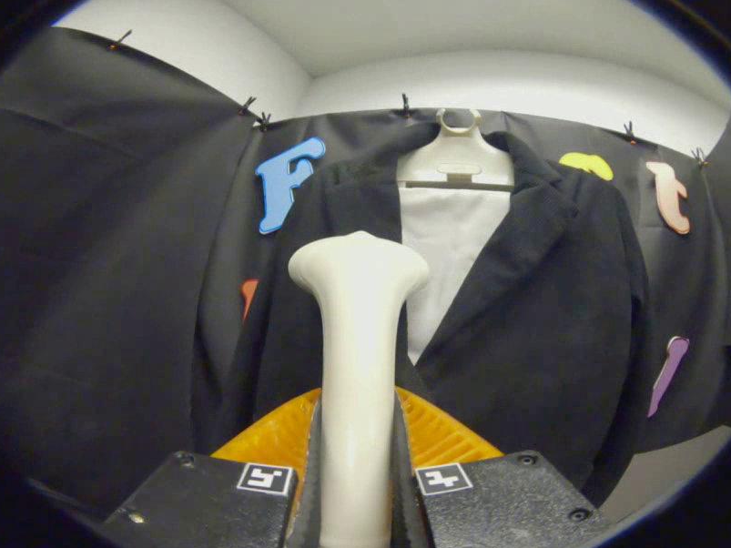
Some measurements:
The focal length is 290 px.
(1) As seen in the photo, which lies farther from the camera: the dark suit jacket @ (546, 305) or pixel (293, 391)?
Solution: Pixel (293, 391).
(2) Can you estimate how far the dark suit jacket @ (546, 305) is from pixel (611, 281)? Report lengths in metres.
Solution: Approx. 0.08 m.
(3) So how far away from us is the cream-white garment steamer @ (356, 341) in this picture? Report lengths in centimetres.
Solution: Approx. 13 cm.
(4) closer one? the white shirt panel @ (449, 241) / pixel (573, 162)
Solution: The white shirt panel @ (449, 241).
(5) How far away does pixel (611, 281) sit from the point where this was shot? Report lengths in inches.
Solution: Approx. 8 in.
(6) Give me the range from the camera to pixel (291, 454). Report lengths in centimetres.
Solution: Approx. 8 cm.
